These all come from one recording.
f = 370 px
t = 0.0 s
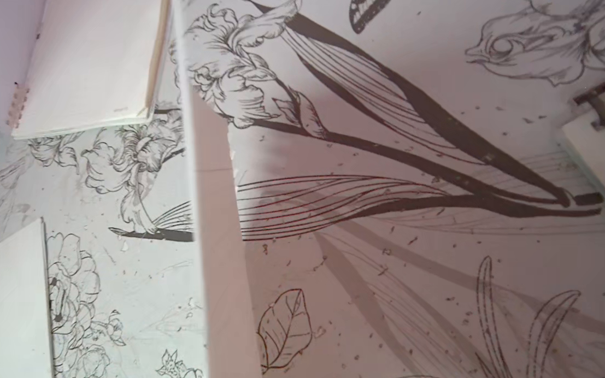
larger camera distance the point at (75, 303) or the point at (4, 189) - The point at (4, 189)
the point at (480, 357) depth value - 174 mm
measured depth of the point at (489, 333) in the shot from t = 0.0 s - 177 mm
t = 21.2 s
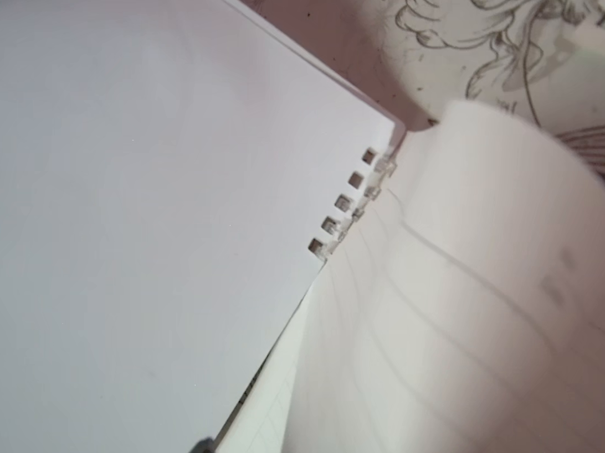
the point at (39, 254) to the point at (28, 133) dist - 39 mm
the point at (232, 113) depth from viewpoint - 141 mm
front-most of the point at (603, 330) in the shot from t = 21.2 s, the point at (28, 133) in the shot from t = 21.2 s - The point at (603, 330) in the shot from t = 21.2 s
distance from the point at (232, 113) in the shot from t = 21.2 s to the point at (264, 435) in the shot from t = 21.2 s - 118 mm
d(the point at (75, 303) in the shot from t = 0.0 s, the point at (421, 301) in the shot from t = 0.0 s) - 232 mm
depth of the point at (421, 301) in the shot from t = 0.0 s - 187 mm
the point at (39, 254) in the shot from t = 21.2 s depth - 141 mm
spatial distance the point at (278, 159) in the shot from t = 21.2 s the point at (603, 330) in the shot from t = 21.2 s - 115 mm
